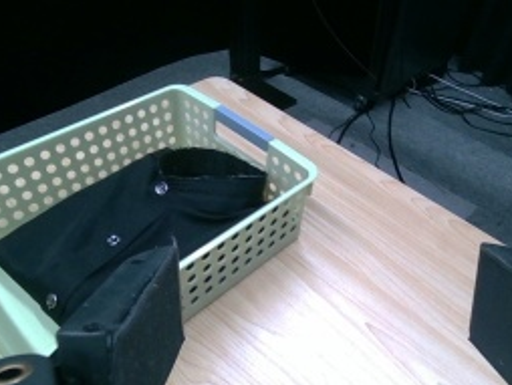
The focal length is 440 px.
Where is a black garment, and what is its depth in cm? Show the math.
Position in the image: (174, 198)
Opposite edges: (21, 284), (245, 161)
Size in the image = √((245 - 21)² + (284 - 161)²) = 256 px
True size ≈ 23.5 cm
Distance = focal length · true size / size in the image = 440 · 23.5 / 256 = 40.4 cm
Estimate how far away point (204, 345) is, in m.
0.36
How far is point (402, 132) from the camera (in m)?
1.77
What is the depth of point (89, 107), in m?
1.72
